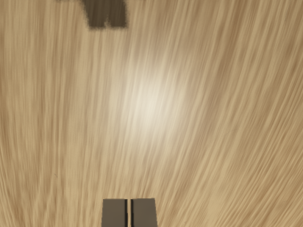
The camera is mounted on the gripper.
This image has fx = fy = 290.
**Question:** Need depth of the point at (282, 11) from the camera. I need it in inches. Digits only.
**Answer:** 5.7

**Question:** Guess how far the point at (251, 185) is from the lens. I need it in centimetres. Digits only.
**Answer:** 21.3

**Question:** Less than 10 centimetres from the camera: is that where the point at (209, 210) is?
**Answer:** no

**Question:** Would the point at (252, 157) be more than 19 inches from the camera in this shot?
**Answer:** no

